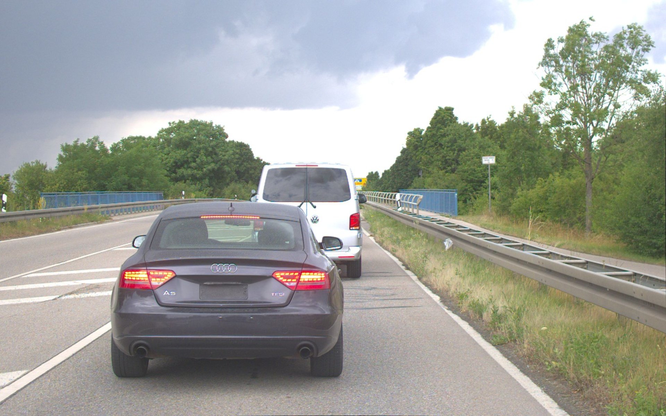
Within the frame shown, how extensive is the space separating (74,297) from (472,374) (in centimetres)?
807

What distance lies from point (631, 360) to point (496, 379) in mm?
1089

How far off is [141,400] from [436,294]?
925cm

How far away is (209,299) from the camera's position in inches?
336

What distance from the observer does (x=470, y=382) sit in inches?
371

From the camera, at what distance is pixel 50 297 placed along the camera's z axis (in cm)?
1632

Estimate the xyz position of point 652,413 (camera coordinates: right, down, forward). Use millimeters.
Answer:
(1921, 1241, 7087)

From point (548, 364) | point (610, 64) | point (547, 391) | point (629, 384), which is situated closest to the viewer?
point (629, 384)

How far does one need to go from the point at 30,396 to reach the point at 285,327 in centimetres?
197

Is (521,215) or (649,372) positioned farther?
(521,215)

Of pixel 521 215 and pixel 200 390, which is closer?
pixel 200 390

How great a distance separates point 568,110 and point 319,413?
84.6 feet

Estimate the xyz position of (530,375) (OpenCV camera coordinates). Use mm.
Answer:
(1660, 1421, 9861)

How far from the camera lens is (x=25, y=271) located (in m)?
21.3

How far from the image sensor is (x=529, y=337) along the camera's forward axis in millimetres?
11209

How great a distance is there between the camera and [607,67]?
33.9 m

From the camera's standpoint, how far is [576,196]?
3797 cm

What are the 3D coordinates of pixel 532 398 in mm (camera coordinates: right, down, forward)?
(1494, 1437, 8808)

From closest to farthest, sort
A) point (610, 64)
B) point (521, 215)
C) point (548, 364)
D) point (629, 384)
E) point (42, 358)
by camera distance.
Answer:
point (629, 384)
point (548, 364)
point (42, 358)
point (610, 64)
point (521, 215)

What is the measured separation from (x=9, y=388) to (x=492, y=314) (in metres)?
6.17

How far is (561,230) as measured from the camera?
38.0 metres

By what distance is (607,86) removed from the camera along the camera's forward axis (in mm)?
32583
